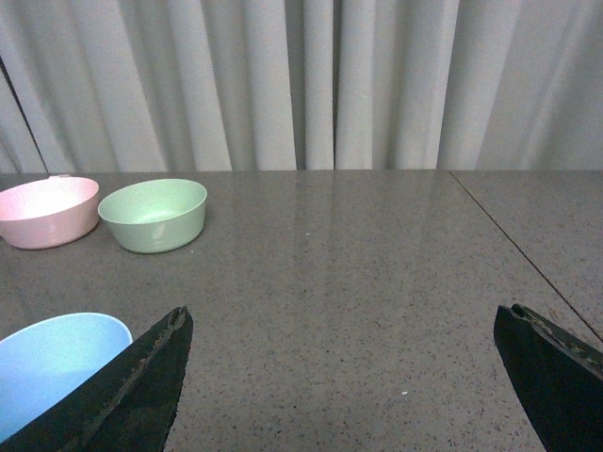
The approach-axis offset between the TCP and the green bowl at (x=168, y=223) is 26.5 centimetres.
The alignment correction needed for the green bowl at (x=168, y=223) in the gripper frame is 14.8 centimetres to the left and 11.9 centimetres down.
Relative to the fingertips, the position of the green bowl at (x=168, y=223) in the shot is higher.
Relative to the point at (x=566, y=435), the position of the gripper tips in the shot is higher.
